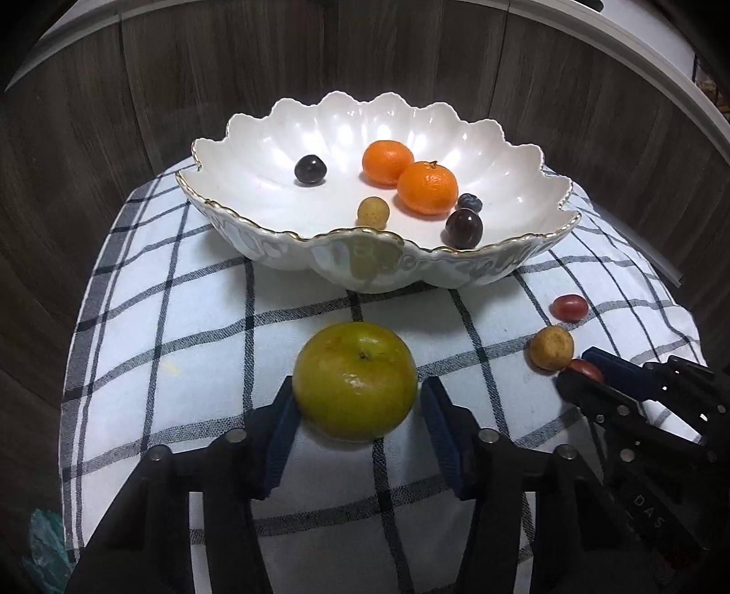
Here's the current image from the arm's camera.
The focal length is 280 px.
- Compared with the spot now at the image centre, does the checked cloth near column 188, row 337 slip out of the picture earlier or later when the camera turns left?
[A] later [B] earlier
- A
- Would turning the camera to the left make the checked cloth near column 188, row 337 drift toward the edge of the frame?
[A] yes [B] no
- B
